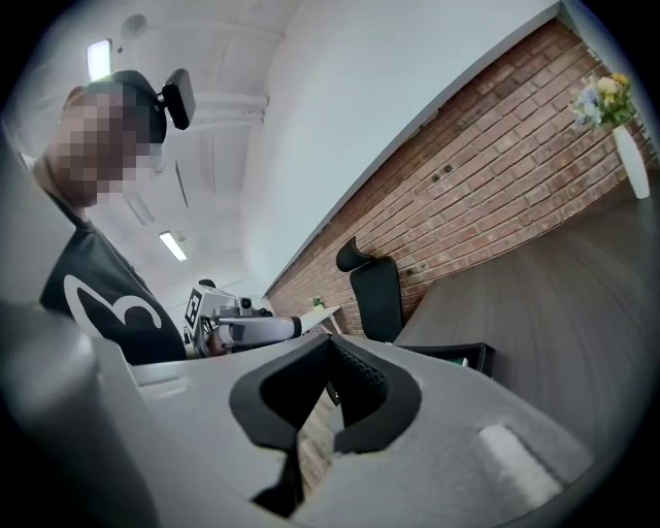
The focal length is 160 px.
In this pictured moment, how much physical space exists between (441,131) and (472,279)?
0.652m

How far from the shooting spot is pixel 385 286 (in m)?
0.811

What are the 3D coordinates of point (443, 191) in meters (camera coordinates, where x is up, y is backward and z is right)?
(0.317, -0.591, 0.512)

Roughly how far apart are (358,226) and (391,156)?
47.7 centimetres

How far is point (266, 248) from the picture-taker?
2.203 m

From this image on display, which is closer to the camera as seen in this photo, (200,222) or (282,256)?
(282,256)

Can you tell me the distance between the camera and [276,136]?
45.43 inches

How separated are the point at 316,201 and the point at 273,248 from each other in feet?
3.748

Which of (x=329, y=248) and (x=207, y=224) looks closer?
(x=329, y=248)

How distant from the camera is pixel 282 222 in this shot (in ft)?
5.147

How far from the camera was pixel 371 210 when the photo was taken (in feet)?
3.007

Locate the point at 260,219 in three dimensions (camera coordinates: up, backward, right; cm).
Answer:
(58.2, -204.1, -100.2)

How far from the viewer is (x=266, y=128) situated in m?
1.224

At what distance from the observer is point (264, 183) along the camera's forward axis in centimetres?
160.7

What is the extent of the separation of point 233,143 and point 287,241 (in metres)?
1.523

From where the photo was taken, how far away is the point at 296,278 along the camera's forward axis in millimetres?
2075

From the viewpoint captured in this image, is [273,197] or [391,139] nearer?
[391,139]

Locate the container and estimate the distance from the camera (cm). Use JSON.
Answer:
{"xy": [459, 355], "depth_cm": 18.5}
